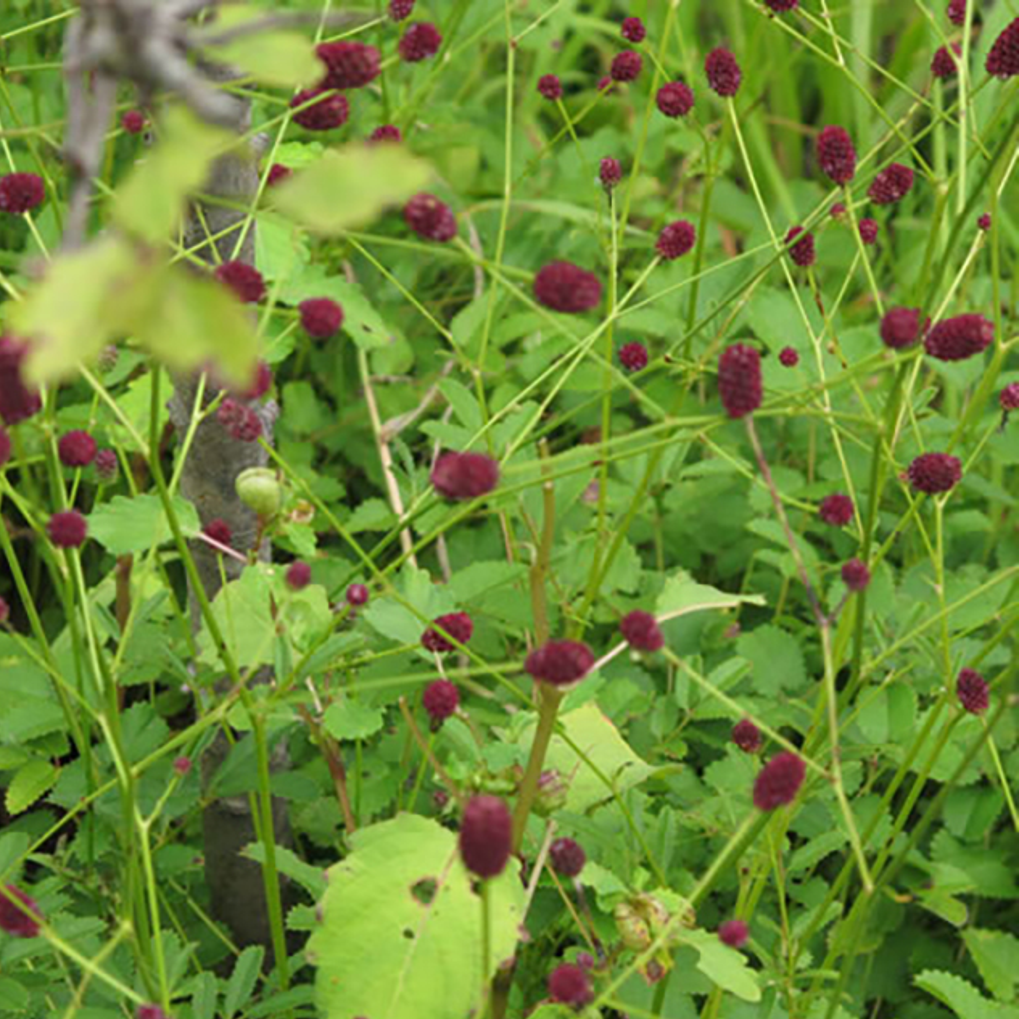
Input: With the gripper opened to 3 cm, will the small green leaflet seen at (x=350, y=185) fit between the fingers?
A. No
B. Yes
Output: B
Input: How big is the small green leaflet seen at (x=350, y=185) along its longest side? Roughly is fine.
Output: 3 cm
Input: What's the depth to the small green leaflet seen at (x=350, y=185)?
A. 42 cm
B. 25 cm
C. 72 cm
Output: A
